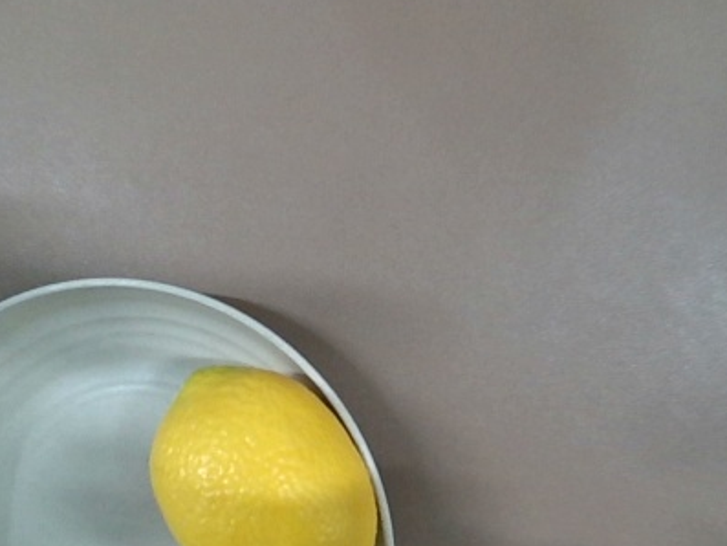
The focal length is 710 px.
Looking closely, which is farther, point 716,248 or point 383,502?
point 716,248

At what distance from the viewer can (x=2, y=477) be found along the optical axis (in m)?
0.267

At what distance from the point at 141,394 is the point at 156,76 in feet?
0.403

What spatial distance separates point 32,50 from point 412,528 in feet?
0.780

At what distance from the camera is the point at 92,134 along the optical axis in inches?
11.16

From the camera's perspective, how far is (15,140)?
287 mm

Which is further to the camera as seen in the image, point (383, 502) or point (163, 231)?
point (163, 231)

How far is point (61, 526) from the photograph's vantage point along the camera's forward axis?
26.6 cm

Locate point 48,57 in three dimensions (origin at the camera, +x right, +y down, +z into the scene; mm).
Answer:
(-124, -84, 288)

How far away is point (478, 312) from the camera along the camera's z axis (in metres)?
0.257

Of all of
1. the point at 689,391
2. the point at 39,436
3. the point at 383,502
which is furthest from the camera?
the point at 39,436

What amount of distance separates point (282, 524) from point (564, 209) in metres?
0.147

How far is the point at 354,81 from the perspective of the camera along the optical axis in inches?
10.64

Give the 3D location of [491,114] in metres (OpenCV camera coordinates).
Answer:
(0.047, -0.057, 0.263)

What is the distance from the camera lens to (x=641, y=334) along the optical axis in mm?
250

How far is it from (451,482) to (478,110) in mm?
136

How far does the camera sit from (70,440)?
26.9cm

